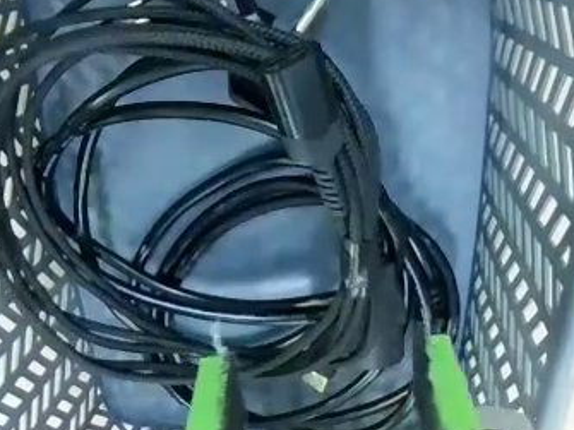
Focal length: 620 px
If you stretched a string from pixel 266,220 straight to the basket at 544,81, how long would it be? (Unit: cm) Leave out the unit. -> 14.8
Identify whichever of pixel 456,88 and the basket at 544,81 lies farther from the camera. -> pixel 456,88
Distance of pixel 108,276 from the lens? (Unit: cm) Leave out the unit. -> 27.5
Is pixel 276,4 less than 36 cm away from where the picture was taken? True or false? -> True.
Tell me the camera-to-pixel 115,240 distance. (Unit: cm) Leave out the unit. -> 30.0
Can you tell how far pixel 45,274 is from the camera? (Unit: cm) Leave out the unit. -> 28.5
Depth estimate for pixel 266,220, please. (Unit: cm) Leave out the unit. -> 28.7
